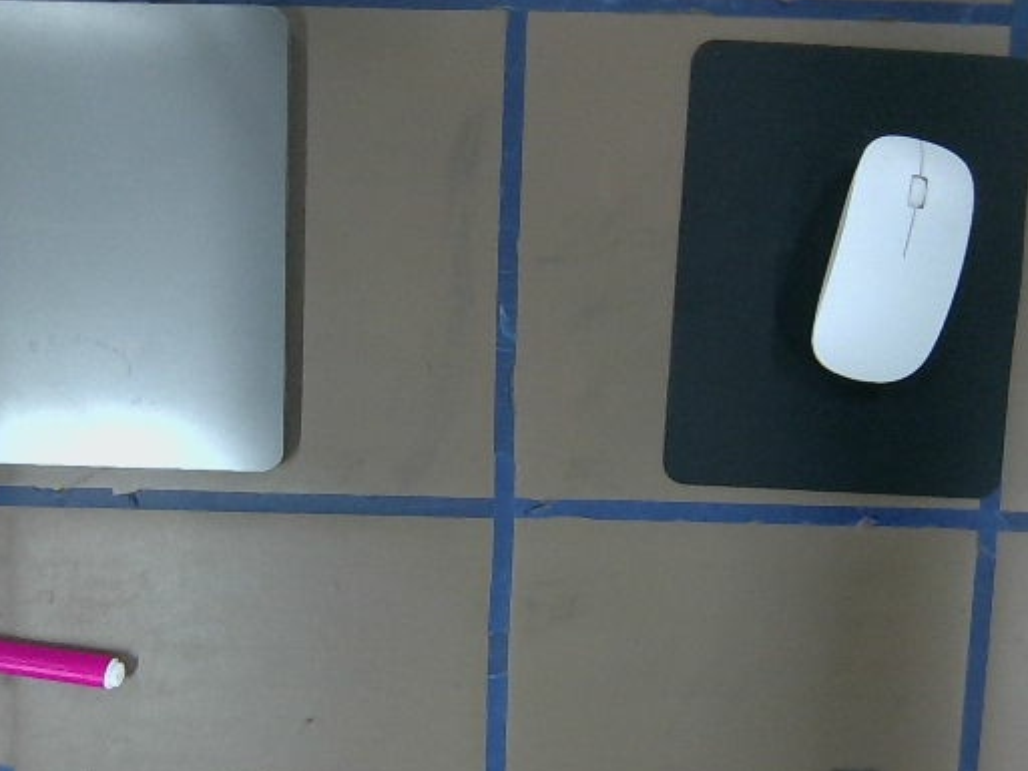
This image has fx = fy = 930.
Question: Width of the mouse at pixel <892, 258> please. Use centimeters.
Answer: 5.9 cm.

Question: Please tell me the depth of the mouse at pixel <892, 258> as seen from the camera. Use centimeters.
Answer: 42.5 cm.

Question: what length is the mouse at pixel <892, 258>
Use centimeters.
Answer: 11.3 cm.

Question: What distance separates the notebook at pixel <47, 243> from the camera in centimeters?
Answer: 43.8 cm.

